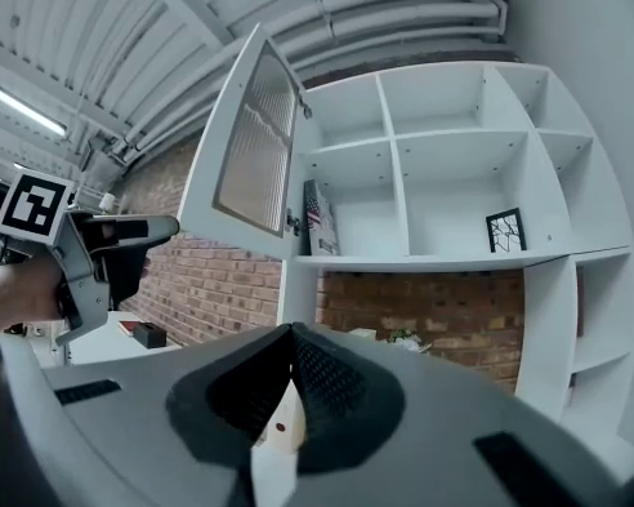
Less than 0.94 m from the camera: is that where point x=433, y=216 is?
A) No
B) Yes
B) Yes
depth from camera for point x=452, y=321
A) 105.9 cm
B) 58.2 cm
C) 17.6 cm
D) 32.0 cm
B) 58.2 cm
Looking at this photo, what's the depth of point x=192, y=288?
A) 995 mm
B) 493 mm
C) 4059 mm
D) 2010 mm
A) 995 mm
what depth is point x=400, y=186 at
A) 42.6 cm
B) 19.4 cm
A) 42.6 cm
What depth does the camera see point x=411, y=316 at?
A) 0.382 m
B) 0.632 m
B) 0.632 m
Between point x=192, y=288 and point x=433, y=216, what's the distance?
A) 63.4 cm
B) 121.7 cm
B) 121.7 cm
